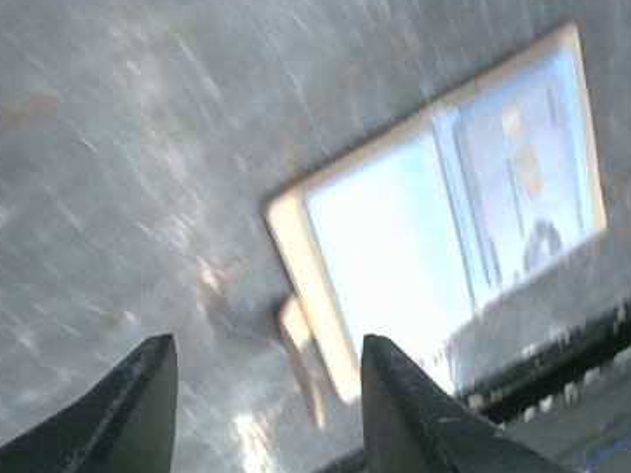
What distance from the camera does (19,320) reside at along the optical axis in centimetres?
24.2

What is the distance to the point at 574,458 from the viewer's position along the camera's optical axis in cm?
43.4

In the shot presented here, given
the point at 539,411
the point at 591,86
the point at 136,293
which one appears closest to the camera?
the point at 136,293

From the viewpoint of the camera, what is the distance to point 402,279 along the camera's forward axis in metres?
0.314

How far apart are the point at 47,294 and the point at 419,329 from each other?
16.0 cm

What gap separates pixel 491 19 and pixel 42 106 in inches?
6.97

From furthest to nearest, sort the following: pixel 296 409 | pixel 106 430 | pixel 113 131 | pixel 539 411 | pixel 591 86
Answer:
1. pixel 539 411
2. pixel 591 86
3. pixel 296 409
4. pixel 113 131
5. pixel 106 430

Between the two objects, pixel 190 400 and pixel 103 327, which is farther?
pixel 190 400

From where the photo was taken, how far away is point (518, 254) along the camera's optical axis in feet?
1.126

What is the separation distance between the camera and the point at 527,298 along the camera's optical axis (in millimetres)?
369

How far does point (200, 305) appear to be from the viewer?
0.276 m

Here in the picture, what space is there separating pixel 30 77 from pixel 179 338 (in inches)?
4.20

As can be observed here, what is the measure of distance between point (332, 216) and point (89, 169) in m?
0.093

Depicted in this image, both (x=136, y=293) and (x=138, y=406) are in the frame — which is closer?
(x=138, y=406)

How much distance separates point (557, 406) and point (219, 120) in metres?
0.258

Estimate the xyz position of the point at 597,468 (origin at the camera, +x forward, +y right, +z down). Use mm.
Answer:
(447, 165, 137)

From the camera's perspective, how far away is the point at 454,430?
0.097m

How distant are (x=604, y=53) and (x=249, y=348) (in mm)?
205

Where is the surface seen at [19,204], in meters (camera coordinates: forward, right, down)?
(0.231, -0.092, -0.010)

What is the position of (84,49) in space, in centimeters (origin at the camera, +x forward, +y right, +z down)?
(22.7, -7.1, -5.7)

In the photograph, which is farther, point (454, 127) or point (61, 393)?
point (454, 127)

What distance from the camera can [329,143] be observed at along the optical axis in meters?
0.283

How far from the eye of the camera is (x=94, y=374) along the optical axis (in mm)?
262
